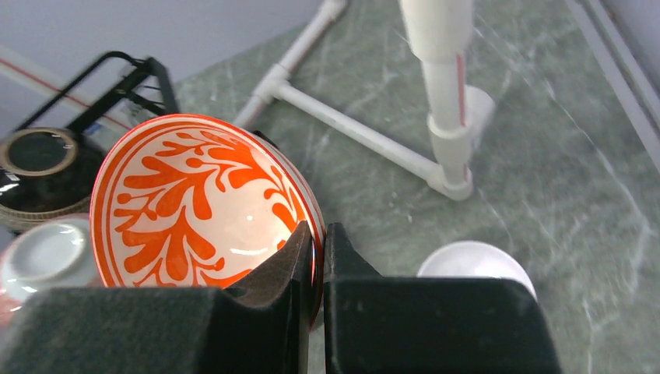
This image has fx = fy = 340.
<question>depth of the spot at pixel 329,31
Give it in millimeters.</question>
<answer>Its depth is about 610 millimeters.</answer>
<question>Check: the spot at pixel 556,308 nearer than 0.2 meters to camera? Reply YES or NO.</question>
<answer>NO</answer>
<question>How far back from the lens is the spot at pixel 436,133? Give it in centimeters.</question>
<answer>The depth is 27 centimeters.</answer>
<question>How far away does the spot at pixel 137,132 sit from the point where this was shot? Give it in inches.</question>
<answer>Estimated at 6 inches.</answer>
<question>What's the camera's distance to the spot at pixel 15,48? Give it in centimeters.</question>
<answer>Estimated at 66 centimeters.</answer>
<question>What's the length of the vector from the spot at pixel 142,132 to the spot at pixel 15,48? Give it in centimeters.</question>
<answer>I'd say 78 centimeters.</answer>
